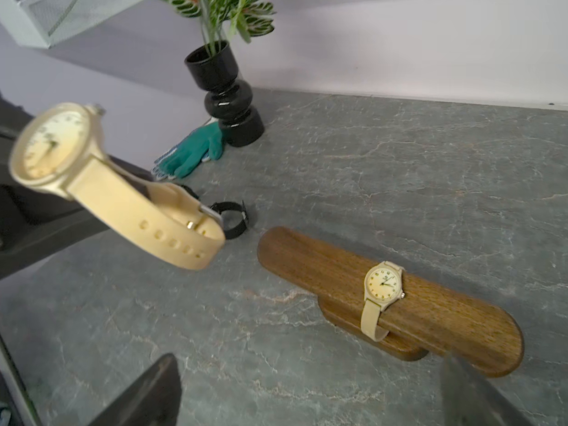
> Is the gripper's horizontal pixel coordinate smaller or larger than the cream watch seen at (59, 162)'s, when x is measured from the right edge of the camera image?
smaller
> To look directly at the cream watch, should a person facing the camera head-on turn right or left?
right
